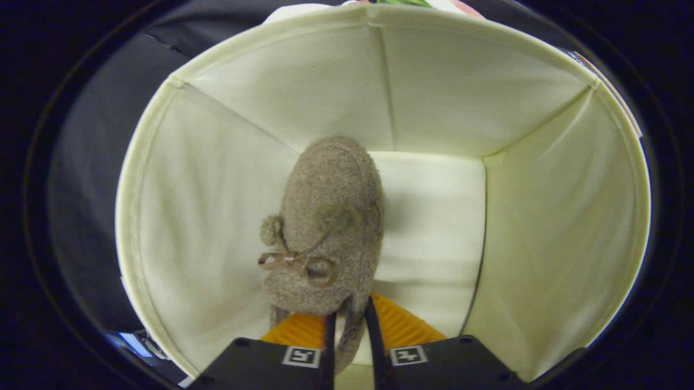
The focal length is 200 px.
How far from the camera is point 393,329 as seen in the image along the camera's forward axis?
0.266ft

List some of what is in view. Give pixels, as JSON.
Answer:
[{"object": "cream fabric storage box", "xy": [210, 215]}, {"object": "fuzzy brown shoe", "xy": [331, 228]}]

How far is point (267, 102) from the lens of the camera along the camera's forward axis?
4.07 inches

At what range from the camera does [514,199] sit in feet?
0.350

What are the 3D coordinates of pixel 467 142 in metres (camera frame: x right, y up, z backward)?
(0.089, 0.046, -0.129)

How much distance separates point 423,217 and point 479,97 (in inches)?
4.85

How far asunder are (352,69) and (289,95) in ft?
0.136

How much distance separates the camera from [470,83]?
0.063 m

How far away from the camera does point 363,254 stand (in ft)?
0.330

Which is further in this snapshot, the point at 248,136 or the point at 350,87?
the point at 248,136

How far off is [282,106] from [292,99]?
11mm

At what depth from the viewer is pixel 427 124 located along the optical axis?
115 millimetres

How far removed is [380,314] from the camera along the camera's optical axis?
9.9cm

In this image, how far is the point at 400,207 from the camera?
0.173 m

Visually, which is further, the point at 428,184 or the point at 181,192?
the point at 428,184

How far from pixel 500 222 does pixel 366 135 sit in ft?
0.431

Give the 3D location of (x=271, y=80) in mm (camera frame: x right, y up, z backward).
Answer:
(-38, 66, -80)

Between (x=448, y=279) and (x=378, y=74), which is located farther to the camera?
(x=448, y=279)
